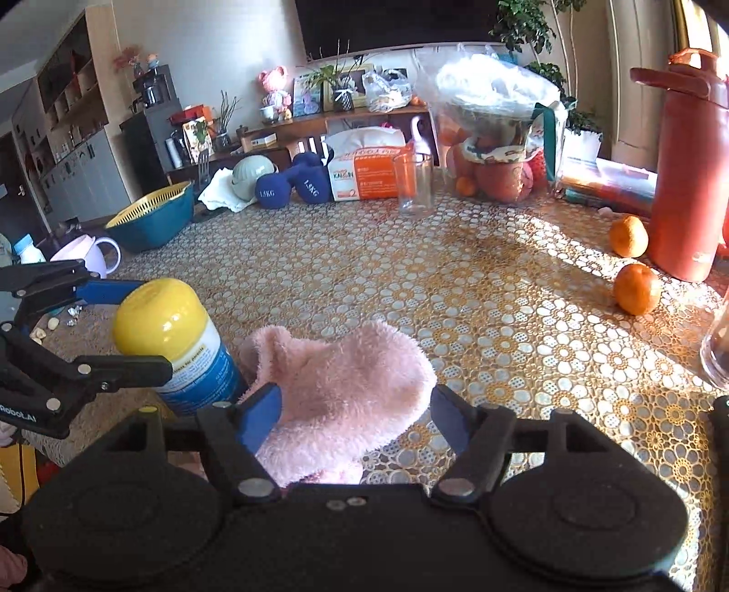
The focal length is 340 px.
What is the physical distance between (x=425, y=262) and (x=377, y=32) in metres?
1.77

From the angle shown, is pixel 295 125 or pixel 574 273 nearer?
pixel 574 273

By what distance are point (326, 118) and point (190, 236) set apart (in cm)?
144.6

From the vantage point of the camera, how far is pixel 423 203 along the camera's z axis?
1.382 feet

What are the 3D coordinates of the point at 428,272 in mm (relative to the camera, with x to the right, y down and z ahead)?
(69, -39, 332)

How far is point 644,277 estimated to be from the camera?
0.21m

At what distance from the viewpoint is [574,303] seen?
0.859 feet

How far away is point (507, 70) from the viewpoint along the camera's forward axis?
340 millimetres

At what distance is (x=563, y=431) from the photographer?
0.225 ft

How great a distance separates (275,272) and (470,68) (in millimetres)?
355

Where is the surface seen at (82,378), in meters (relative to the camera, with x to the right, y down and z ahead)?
(-0.127, 0.031, 0.114)

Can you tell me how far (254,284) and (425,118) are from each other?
1.49m

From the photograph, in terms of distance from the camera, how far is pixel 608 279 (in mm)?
277

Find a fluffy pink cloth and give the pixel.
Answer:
[346,387]

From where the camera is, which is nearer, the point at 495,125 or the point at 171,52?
the point at 495,125

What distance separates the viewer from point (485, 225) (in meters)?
0.39

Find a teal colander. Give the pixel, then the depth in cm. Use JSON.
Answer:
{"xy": [153, 219], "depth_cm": 47.7}

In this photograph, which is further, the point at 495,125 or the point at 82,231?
the point at 82,231

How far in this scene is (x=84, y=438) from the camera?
0.22 meters
